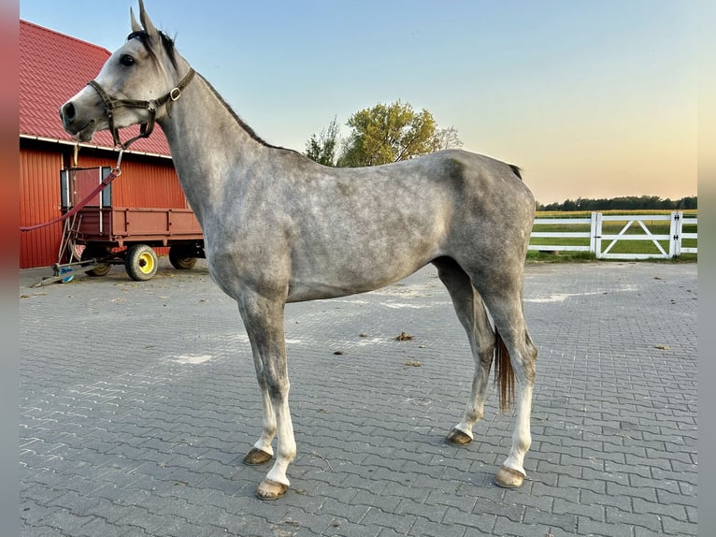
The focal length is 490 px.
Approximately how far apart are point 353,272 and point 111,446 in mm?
2105

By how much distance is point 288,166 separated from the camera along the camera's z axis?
2.92m

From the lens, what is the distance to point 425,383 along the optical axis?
461 cm

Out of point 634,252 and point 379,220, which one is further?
point 634,252

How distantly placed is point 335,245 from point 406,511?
147 centimetres

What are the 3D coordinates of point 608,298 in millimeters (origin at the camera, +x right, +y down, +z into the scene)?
(4916, 595, 9523)

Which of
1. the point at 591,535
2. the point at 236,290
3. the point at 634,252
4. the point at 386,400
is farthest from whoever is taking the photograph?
the point at 634,252

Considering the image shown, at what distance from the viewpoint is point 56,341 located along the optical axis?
20.7 ft

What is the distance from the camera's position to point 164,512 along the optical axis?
100 inches

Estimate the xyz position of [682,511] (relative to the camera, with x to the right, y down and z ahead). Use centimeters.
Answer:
(164, 122, 245)

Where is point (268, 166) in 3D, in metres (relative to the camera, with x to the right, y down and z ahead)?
(-0.53, -0.61, 2.88)

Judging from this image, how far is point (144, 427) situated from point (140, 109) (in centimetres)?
233

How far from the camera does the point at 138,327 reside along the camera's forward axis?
23.5ft

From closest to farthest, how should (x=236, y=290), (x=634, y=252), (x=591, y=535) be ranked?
(x=591, y=535) < (x=236, y=290) < (x=634, y=252)

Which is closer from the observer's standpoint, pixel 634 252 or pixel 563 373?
pixel 563 373

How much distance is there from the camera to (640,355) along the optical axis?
5.50 metres

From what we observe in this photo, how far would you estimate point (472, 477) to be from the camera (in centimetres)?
286

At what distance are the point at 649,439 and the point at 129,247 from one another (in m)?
11.5

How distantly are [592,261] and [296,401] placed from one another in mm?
15660

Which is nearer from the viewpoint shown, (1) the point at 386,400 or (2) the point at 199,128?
(2) the point at 199,128

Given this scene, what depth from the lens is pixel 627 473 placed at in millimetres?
2846

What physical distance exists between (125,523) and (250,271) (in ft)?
4.61

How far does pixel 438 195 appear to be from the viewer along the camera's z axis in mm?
2990
